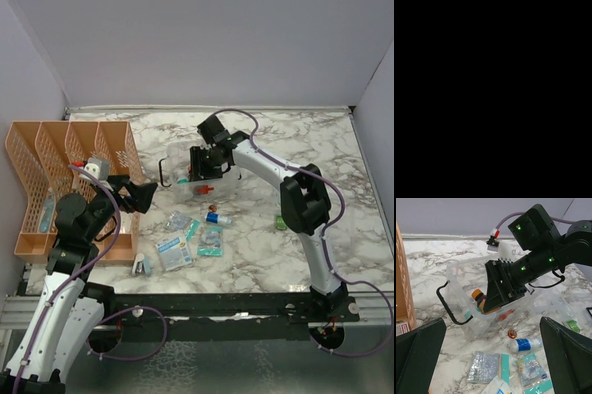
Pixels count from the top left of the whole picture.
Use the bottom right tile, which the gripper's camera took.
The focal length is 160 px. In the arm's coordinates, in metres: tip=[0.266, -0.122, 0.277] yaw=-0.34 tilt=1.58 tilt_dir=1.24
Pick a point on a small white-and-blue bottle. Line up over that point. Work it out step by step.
Small white-and-blue bottle: at (526, 344)
Where the gripper would land: (457, 388)
Gap right in the image ≈ 0.155 m
Gap up in the image ≈ 0.106 m
Image right, in the arm's axes = (cos(yaw), sin(yaw)) = (cos(-0.34), sin(-0.34)) = (0.943, -0.333)
Image up, in the arm's axes = (-sin(yaw), cos(yaw)) = (0.333, 0.943)
Move = gap right × image right + gap up × image up = 0.155 × (0.943, -0.333) + 0.106 × (0.333, 0.943) = (0.181, 0.048) m
New position = tip + move = (0.266, -0.122) + (0.181, 0.048) = (0.447, -0.074) m
Length of the move = √(0.181² + 0.048²) = 0.187 m
Lined up before the move (within 0.02 m)? 0.187 ≥ 0.02, so no
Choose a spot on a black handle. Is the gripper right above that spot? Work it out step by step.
Black handle: at (447, 307)
Where the gripper would land: (457, 388)
Gap right in the image ≈ -0.052 m
Gap up in the image ≈ 0.136 m
Image right, in the arm's axes = (cos(yaw), sin(yaw)) = (cos(-0.34), sin(-0.34)) = (0.943, -0.333)
Image up, in the arm's axes = (-sin(yaw), cos(yaw)) = (0.333, 0.943)
Move = gap right × image right + gap up × image up = -0.052 × (0.943, -0.333) + 0.136 × (0.333, 0.943) = (-0.004, 0.146) m
New position = tip + move = (0.266, -0.122) + (-0.004, 0.146) = (0.262, 0.024) m
Length of the move = √((-0.004)² + 0.146²) = 0.146 m
Lined up (within 0.02 m)? 0.146 ≥ 0.02, so no
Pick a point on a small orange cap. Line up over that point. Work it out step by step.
Small orange cap: at (512, 332)
Where the gripper would land: (457, 388)
Gap right in the image ≈ 0.129 m
Gap up in the image ≈ 0.148 m
Image right, in the arm's axes = (cos(yaw), sin(yaw)) = (cos(-0.34), sin(-0.34)) = (0.943, -0.333)
Image up, in the arm's axes = (-sin(yaw), cos(yaw)) = (0.333, 0.943)
Move = gap right × image right + gap up × image up = 0.129 × (0.943, -0.333) + 0.148 × (0.333, 0.943) = (0.171, 0.097) m
New position = tip + move = (0.266, -0.122) + (0.171, 0.097) = (0.437, -0.025) m
Length of the move = √(0.171² + 0.097²) = 0.197 m
Lined up before the move (within 0.02 m)? 0.197 ≥ 0.02, so no
